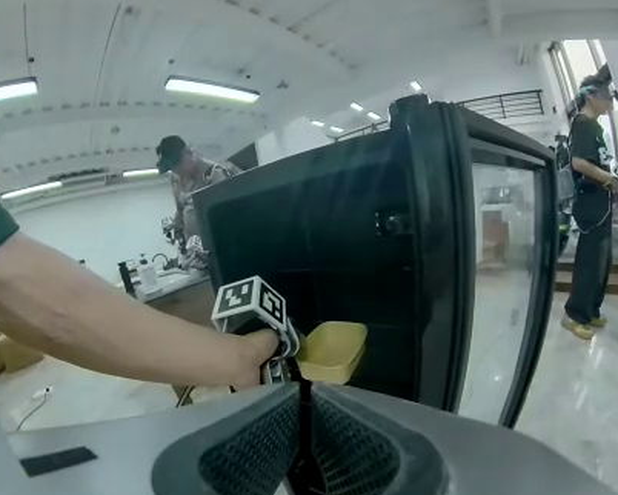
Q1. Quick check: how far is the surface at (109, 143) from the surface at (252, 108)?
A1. About 2.53 metres

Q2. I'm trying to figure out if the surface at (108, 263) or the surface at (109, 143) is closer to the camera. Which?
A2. The surface at (109, 143)

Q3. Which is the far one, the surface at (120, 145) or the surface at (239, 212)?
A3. The surface at (120, 145)

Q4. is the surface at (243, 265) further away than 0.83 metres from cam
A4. No

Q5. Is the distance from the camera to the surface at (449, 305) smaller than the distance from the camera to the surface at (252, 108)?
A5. Yes

